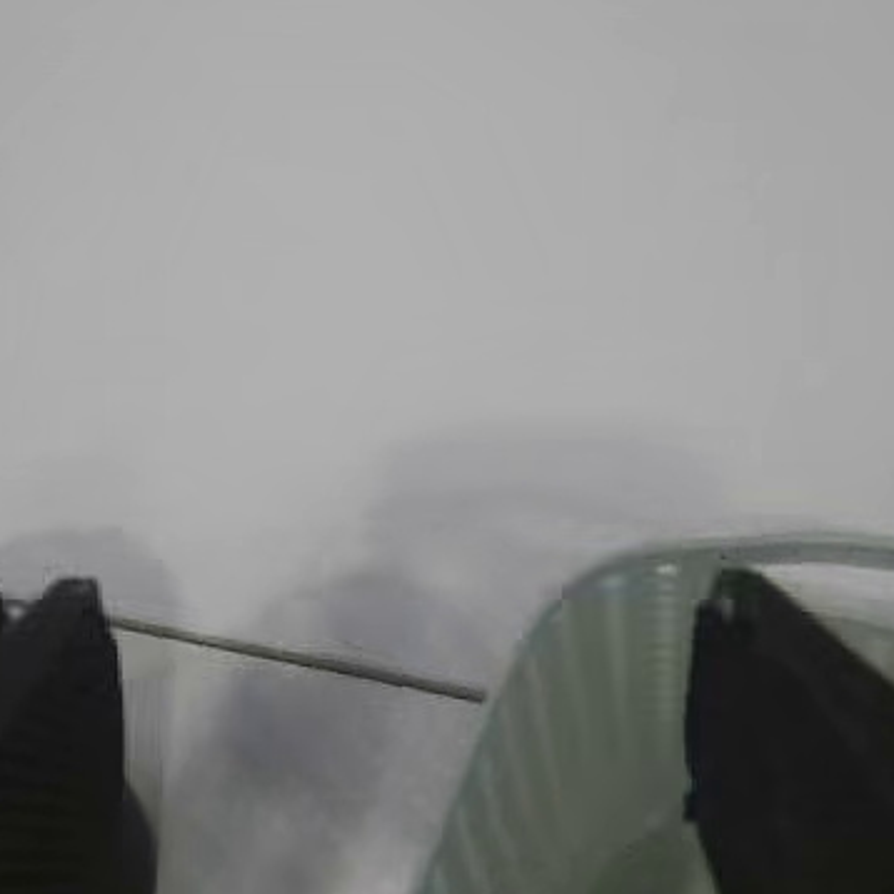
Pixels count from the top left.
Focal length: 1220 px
The vertical direction in the image that takes the gripper away from the basket at x=603, y=727 is up.
The sideways direction that takes the gripper toward the basket at x=603, y=727 is right.
